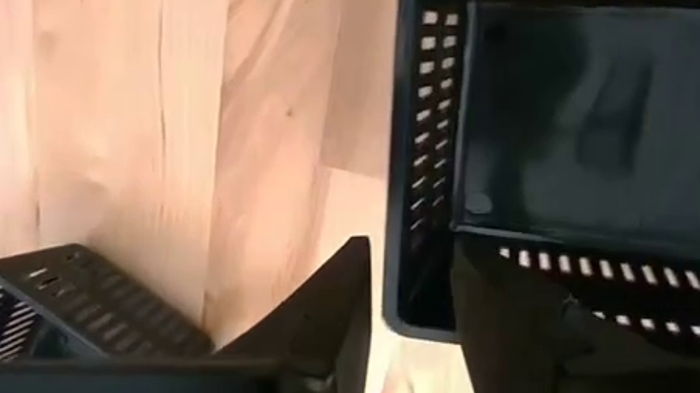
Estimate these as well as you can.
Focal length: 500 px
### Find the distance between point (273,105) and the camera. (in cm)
Looks like 20.4 cm.

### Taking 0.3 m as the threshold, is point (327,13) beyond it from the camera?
no

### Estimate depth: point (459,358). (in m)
About 0.222 m.

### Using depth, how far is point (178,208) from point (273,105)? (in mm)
They're about 69 mm apart.

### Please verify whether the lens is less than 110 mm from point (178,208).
no

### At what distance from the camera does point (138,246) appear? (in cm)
About 24.5 cm.

